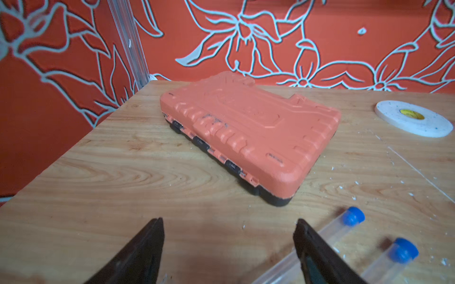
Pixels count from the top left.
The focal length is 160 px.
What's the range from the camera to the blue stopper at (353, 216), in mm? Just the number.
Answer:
170
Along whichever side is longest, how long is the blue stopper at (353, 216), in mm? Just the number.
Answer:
23
